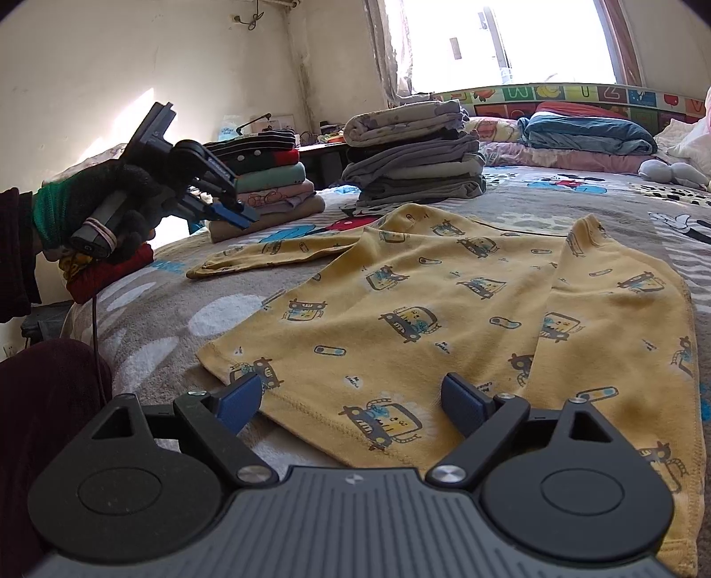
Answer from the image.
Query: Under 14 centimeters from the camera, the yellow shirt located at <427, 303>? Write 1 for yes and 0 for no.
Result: 0
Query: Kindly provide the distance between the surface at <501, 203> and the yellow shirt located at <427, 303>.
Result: 35.1 centimeters
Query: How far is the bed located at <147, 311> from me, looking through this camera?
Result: 31.9 centimeters
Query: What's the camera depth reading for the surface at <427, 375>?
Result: 15.6 centimeters
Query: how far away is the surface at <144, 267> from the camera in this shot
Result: 53.1 centimeters
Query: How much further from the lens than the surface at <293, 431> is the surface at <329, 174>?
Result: 201.5 centimeters
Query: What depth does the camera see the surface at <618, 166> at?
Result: 82.9 centimeters
